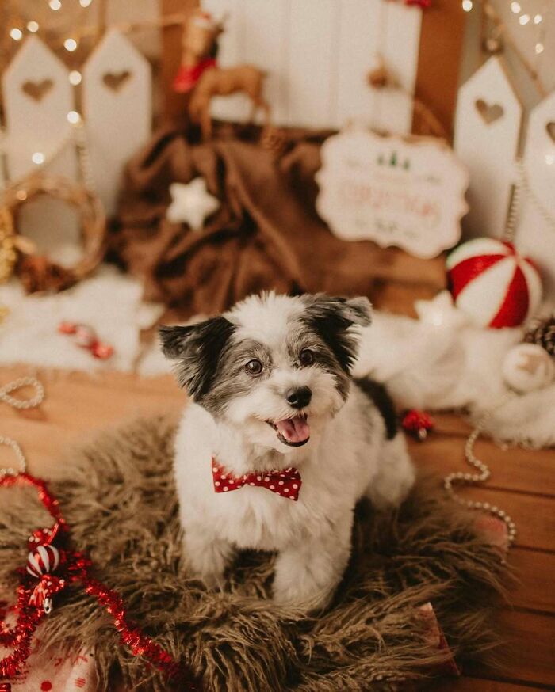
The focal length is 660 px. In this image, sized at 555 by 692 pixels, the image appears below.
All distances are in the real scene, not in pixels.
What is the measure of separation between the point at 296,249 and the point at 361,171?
1.24ft

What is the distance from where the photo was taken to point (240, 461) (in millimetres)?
1317

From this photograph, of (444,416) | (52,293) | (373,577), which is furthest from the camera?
(52,293)

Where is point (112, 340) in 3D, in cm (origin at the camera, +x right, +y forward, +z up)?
(-60, 241, 2)

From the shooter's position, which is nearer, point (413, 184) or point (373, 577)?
point (373, 577)

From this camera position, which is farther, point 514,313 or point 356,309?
point 514,313

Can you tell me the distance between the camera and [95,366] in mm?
2309

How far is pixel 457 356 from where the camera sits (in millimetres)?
2021

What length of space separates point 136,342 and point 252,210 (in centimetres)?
67

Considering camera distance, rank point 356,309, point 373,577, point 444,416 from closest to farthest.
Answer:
point 356,309 → point 373,577 → point 444,416

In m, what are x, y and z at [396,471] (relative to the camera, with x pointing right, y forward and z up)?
(0.30, 1.69, -0.32)

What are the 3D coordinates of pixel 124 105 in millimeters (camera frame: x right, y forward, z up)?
(-626, 2705, 987)

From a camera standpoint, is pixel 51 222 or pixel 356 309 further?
pixel 51 222

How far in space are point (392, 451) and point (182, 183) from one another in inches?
59.2

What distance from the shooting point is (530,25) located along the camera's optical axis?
2.31 meters

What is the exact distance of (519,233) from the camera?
251 centimetres

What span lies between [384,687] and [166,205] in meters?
1.98

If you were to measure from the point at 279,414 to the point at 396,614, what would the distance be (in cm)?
59

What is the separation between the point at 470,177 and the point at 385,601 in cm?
169

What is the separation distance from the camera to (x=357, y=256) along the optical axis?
2488mm

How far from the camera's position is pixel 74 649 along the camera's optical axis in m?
1.38

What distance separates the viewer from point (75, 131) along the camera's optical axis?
2.71 meters

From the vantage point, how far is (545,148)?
7.63 feet
